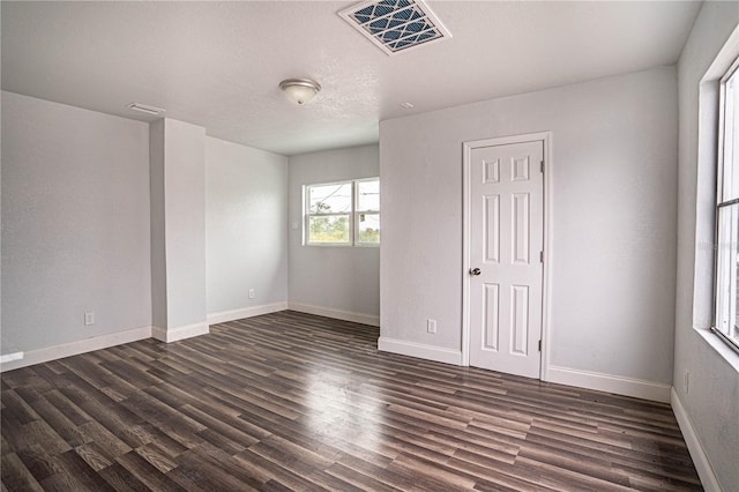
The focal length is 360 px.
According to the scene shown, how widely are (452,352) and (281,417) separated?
185cm

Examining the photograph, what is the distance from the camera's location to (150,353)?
12.9ft

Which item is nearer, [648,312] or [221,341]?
[648,312]

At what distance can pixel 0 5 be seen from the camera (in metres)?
2.08

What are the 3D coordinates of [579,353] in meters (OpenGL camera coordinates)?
(1.80, -0.93, -3.10)

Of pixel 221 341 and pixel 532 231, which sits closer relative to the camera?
pixel 532 231

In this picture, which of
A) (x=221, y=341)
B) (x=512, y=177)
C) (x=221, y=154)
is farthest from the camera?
(x=221, y=154)

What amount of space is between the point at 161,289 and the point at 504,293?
3934mm

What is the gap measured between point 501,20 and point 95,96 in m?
3.71

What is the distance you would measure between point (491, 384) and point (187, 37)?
11.7 ft

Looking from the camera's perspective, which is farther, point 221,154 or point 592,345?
point 221,154

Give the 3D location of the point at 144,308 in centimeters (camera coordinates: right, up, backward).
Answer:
(-279, -78, -450)

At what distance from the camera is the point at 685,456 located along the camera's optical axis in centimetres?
212

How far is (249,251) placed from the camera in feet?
18.8

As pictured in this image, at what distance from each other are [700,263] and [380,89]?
2.65m

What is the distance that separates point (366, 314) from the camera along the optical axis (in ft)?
17.7

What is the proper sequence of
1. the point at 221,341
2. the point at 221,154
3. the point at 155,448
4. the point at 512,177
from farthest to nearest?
the point at 221,154 → the point at 221,341 → the point at 512,177 → the point at 155,448

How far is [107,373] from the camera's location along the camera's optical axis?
11.1 ft

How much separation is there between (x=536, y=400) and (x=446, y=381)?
2.42 ft

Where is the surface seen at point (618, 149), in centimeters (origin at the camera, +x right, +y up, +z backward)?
(201, 78, -293)

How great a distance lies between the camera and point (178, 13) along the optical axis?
84.6 inches

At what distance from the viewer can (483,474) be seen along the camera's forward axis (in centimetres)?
197

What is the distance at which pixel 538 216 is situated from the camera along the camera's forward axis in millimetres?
3250
